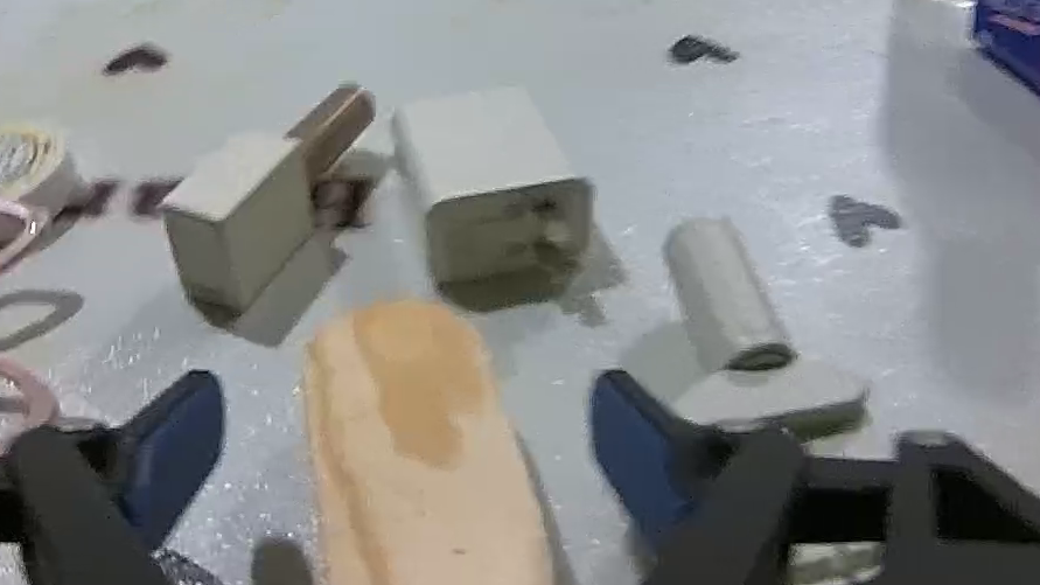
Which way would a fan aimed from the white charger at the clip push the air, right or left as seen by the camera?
left
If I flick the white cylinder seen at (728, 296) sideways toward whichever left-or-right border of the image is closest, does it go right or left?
right
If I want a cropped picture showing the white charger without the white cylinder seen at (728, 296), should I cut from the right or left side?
right
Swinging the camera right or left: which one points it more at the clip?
left
